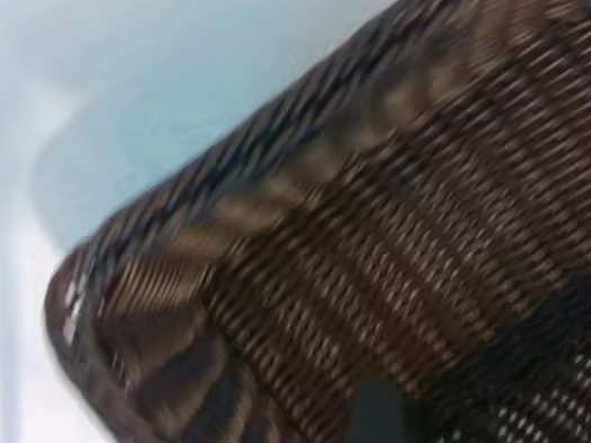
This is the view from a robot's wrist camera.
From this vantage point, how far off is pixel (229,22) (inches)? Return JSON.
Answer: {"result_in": 10.7}
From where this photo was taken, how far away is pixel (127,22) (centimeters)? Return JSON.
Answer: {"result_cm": 27.0}
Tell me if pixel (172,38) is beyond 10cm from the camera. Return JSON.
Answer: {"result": true}
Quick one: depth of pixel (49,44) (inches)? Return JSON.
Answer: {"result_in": 10.6}
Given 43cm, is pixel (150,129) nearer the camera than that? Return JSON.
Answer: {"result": true}
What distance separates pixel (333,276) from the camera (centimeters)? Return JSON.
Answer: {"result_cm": 28.7}
